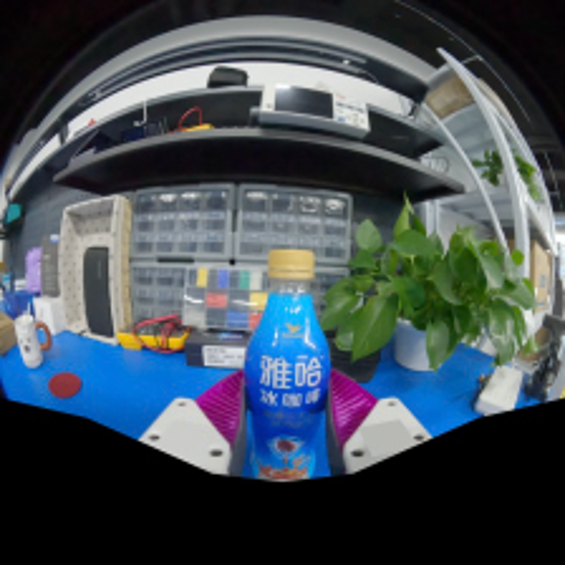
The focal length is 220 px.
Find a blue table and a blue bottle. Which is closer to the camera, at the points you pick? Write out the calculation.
Blue table: at (114, 399), depth ~ 21.7 cm
Blue bottle: at (291, 379), depth ~ 10.5 cm
Depths: 10.5 < 21.7
Answer: blue bottle
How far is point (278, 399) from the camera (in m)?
0.105
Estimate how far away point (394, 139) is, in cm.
57.5
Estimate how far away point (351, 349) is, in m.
0.307
